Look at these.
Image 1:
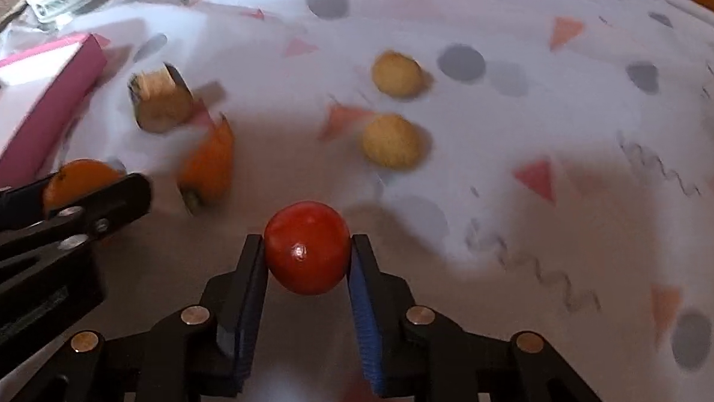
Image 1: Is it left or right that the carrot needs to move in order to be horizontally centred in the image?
Right
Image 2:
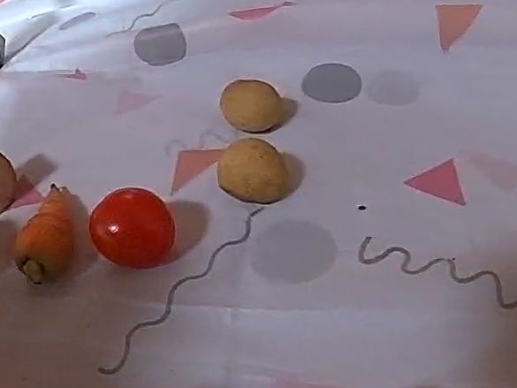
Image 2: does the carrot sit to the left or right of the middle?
Left
